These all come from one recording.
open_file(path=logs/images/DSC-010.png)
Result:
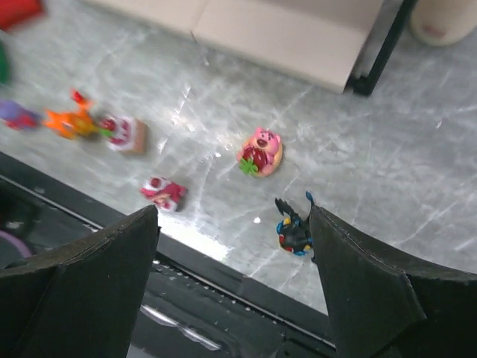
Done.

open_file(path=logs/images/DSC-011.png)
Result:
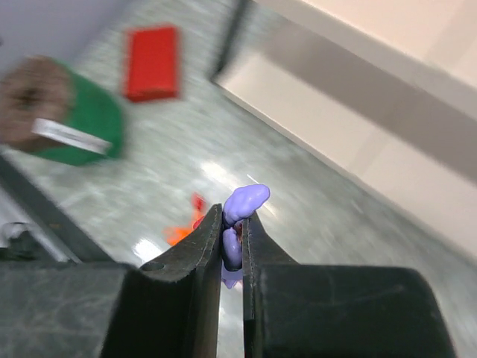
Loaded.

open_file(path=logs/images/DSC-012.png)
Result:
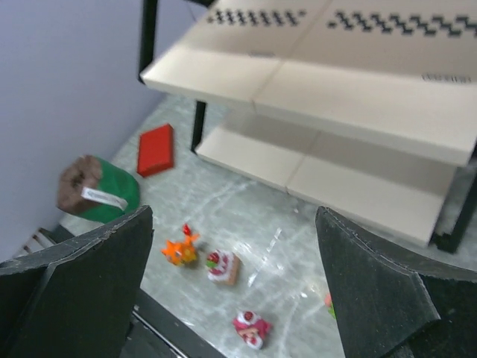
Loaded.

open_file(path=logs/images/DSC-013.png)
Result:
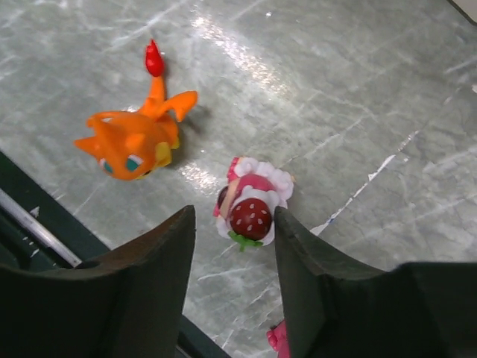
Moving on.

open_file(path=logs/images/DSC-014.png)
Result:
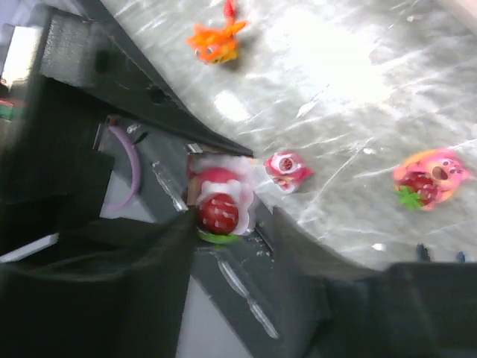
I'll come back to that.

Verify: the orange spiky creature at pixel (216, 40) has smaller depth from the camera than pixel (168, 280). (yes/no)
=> no
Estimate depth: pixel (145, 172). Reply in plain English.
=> Roughly 0.449 metres.
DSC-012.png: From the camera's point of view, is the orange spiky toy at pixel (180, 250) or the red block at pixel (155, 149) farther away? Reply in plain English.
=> The red block is farther.
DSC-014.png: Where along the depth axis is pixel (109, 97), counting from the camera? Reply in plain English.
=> Roughly 0.104 metres.
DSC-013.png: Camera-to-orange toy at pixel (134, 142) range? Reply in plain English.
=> The orange toy at pixel (134, 142) sits about 0.153 metres away.
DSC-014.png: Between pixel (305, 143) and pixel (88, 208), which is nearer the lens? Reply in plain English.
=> It looks like pixel (88, 208) is nearer.
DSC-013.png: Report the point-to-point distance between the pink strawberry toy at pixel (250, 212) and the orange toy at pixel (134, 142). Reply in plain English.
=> The distance is about 0.071 metres.
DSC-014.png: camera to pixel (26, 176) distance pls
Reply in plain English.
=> Estimated at 0.095 metres.
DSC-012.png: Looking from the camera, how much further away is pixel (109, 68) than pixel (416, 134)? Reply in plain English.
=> My estimate is 0.461 metres.
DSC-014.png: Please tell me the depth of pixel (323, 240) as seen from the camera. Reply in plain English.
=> That's 0.348 metres.
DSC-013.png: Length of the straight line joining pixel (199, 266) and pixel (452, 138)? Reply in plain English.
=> roughly 0.195 metres
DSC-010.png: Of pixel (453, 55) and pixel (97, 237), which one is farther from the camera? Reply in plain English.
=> Pixel (453, 55) sits farther back.
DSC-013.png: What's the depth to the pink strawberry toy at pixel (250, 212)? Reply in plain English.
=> Depth: 0.141 metres.
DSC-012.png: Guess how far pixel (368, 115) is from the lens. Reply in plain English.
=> Close to 0.297 metres.
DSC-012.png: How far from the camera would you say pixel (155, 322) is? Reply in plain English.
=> Depth: 0.494 metres.
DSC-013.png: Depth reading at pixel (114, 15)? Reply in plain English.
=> Close to 0.204 metres.
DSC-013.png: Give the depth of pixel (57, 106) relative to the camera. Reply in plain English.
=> 0.216 metres from the camera.
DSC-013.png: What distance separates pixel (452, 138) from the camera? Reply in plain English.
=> Approximately 0.190 metres.
